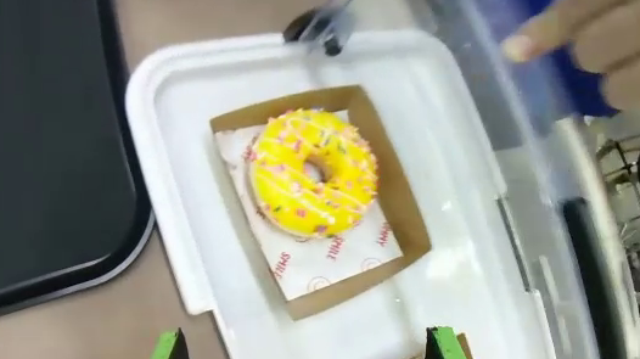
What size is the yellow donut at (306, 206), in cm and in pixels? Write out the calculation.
Real size ≈ 9.1 cm
Edges: (313, 110), (313, 236)
Size in pixels = 236 - 110 = 126 px
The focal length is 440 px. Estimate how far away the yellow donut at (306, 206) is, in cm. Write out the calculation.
Depth = focal length * real size / size in pixels = 440 * 9.1 / 126 = 31.8 cm
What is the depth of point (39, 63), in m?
0.266
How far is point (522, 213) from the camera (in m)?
0.400
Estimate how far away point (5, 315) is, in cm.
22.4
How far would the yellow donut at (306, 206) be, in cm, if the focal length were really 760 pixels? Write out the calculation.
Depth = focal length * real size / size in pixels = 760 * 9.1 / 126 = 54.9 cm
